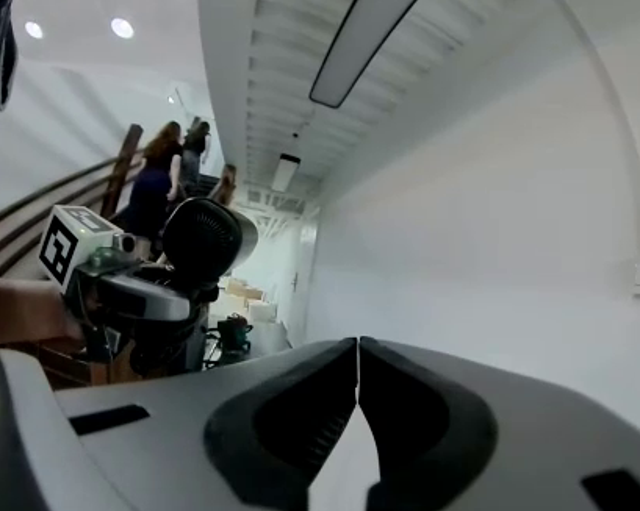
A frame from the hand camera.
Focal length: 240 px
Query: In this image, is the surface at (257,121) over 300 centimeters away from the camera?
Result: no
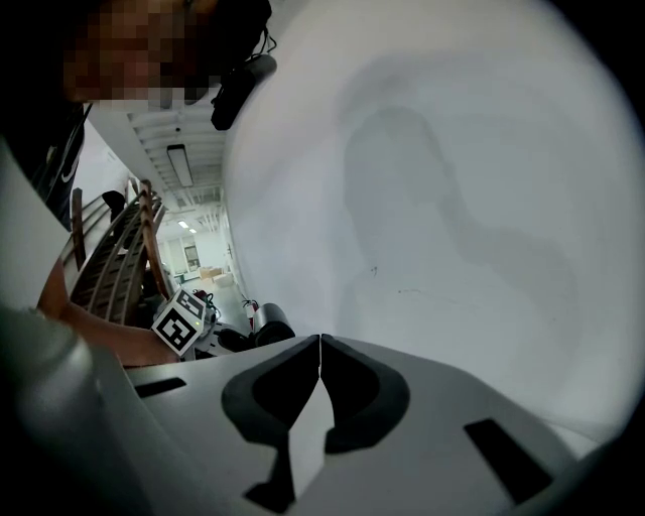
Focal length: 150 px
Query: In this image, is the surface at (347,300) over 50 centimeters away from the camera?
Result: no
